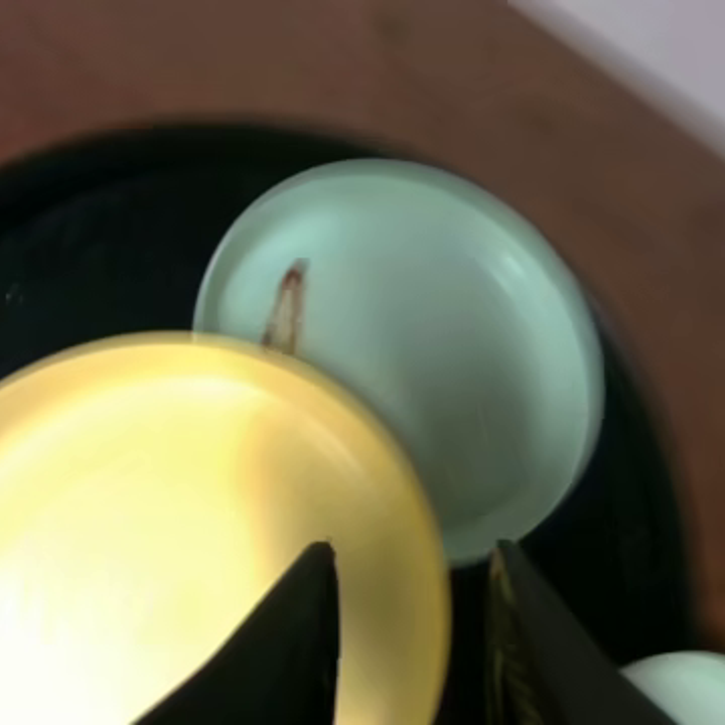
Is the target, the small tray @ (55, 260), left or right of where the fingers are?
Left

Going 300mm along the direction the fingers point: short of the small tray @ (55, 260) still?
No

